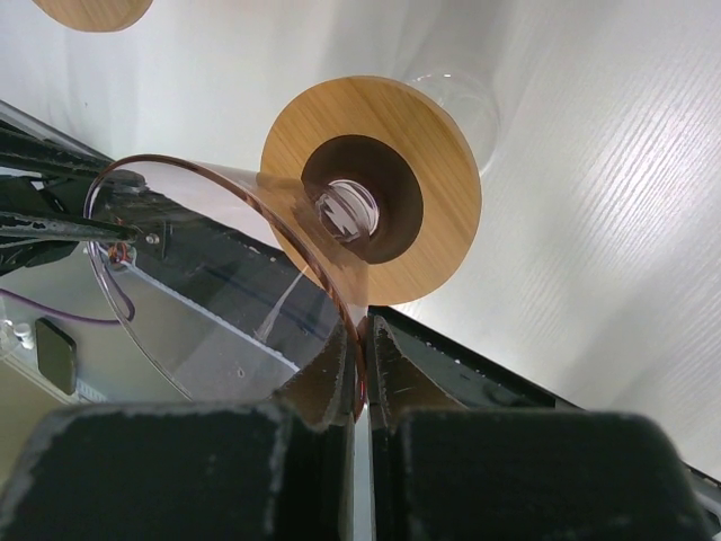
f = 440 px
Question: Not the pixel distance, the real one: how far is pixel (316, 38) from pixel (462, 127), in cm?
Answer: Straight line: 13.4 cm.

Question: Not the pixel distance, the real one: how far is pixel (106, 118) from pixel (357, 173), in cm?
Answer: Straight line: 39.5 cm.

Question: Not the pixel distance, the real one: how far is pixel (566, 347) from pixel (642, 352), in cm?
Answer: Straight line: 5.6 cm.

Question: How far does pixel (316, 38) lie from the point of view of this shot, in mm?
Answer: Roughly 341 mm from the viewpoint.

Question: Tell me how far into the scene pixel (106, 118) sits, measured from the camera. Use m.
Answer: The camera is 0.474 m from pixel (106, 118).

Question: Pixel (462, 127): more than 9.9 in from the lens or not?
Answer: Yes

